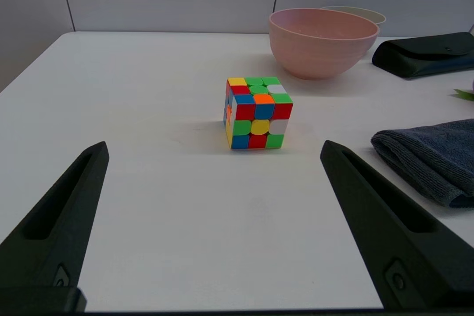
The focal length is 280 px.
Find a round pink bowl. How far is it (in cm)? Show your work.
Location: (321, 52)
Opposite edges: (270, 43), (372, 43)
Size in pixels = 372 − 270 = 102 px
Actual size ≈ 13.0 cm
Depth = focal length × actual size ÷ size in pixels = 280 × 13.0 ÷ 102 = 35.7 cm
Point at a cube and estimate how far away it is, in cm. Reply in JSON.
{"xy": [258, 103], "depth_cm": 26.4}
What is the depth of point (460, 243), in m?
0.070
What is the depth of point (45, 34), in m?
0.583
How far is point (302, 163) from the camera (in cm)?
28.5
